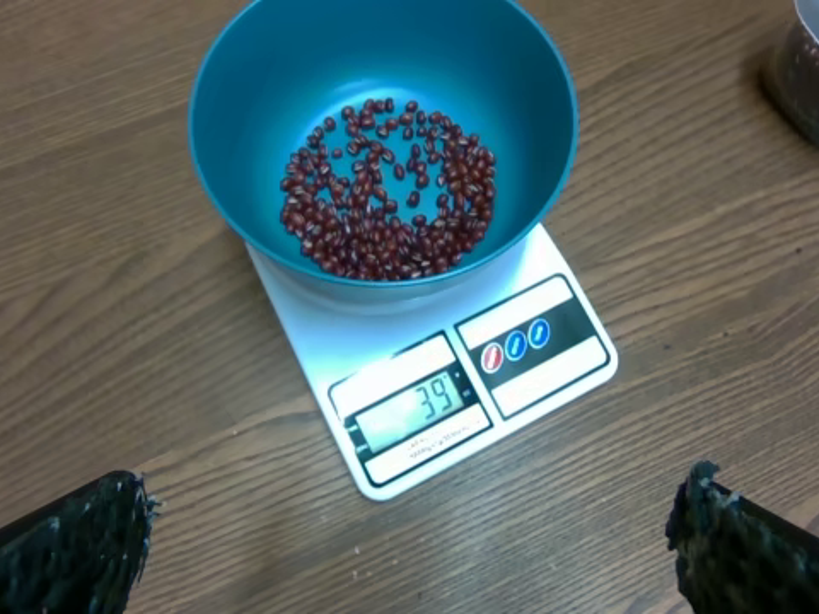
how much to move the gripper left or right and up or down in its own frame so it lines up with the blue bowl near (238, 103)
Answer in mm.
left by 86 millimeters, then up by 44 millimeters

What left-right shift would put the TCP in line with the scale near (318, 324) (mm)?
left by 52 millimeters

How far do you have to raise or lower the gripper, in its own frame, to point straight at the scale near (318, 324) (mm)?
down by 63 millimeters

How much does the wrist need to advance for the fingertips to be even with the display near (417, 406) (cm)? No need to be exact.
16 centimeters

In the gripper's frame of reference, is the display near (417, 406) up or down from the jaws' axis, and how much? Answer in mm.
down by 97 millimeters

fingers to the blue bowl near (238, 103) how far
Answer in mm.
231 millimeters

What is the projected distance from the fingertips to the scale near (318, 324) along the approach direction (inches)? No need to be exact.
7 inches

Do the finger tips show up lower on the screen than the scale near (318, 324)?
yes

